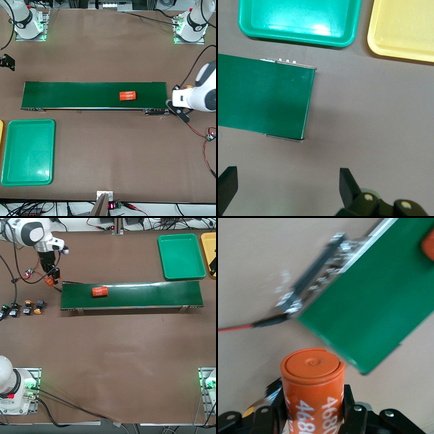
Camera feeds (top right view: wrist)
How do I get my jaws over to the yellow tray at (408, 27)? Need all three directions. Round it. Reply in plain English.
0.25 m right, 0.21 m up and 0.24 m forward to get there.
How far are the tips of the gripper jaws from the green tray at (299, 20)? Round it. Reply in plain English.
roughly 0.34 m
